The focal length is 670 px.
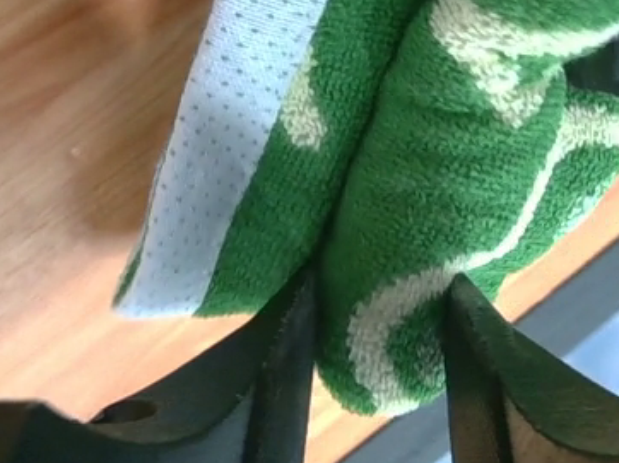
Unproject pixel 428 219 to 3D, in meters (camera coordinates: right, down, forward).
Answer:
(0.022, -0.002, 0.121)

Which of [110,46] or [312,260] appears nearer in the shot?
[110,46]

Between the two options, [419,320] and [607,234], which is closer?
[419,320]

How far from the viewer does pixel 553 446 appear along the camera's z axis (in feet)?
0.178

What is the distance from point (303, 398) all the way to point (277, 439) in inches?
1.04

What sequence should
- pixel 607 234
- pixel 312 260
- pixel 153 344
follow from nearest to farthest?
pixel 312 260, pixel 153 344, pixel 607 234

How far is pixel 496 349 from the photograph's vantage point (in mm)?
97

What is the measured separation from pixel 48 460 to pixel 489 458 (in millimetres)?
60

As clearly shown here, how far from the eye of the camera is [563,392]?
0.264 feet

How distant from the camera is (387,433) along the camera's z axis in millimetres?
337

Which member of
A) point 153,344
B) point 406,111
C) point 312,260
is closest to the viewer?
point 406,111

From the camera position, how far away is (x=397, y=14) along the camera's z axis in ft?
0.372

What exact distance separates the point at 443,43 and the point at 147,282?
0.071 metres

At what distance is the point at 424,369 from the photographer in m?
0.135

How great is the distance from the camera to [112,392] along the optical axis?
0.180 metres

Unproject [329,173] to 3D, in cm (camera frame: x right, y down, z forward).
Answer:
(0.4, -1.1, 12.9)

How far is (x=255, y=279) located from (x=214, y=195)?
0.022m

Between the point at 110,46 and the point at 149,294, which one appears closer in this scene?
the point at 110,46

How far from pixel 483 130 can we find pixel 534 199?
0.073 ft

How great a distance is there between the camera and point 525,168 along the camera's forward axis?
11.9 centimetres

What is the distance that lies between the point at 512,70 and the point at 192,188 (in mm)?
60

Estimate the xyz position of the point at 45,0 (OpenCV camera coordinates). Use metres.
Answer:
(-0.037, -0.033, 0.097)

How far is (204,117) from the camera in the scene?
116 mm
